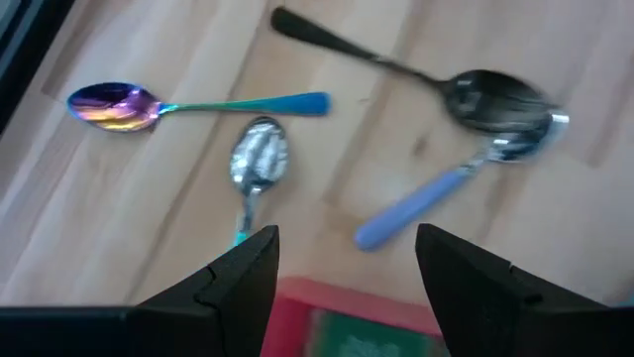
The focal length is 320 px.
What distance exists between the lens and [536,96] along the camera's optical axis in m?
0.22

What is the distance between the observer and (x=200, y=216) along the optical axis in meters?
0.23

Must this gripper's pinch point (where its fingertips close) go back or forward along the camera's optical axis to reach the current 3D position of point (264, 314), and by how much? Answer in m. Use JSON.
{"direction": "back", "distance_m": 0.023}

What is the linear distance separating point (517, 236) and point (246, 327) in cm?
23.1

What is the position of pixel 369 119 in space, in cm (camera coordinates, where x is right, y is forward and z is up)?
(3.7, 23.8, 4.6)

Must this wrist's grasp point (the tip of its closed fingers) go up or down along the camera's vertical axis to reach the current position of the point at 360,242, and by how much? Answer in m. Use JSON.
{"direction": "down", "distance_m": 0.024}

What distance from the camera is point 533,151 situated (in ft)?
0.73

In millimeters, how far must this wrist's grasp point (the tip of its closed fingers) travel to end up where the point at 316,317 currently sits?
100

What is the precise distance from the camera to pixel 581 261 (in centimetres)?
23.6

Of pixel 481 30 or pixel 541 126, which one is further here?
pixel 481 30

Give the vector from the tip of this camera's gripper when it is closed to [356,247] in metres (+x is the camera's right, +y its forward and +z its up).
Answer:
(0.016, 0.125, -0.029)

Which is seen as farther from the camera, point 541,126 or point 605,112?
point 605,112

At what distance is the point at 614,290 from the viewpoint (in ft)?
0.77

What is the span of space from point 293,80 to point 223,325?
205 mm

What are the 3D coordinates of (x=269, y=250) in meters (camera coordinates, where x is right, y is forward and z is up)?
(-0.014, 0.089, -0.019)

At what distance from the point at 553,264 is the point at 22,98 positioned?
41.1 cm

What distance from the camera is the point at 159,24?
0.24 meters

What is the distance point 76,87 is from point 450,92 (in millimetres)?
275

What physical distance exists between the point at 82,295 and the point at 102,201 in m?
0.07

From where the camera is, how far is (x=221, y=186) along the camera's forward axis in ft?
0.77

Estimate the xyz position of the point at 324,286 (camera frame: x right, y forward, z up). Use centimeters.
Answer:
(0.3, 22.2, -7.2)

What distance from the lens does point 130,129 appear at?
22.8cm

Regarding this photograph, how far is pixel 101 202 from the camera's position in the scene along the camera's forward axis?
0.23 metres

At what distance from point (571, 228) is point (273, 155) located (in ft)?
0.74
